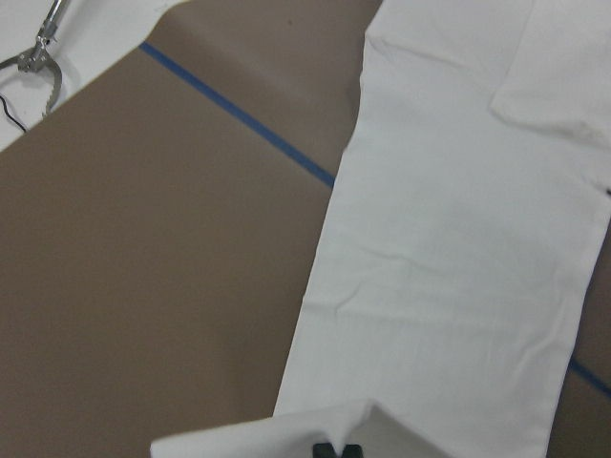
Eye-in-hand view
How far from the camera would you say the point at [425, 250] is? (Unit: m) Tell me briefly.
Somewhere near 0.362 meters.
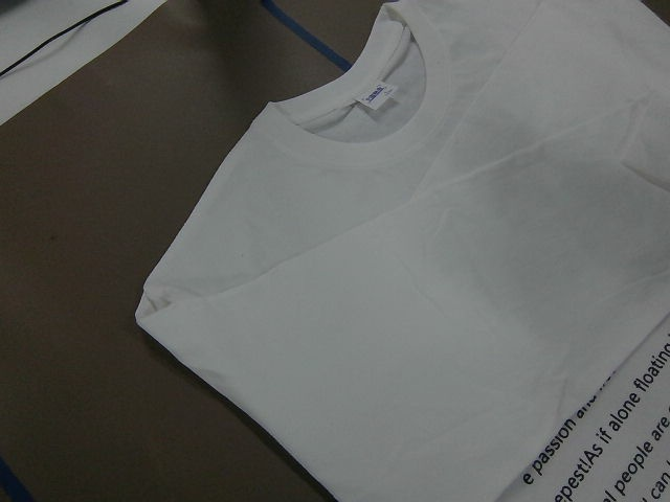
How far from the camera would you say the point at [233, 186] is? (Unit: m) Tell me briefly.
Somewhere near 0.388 meters.
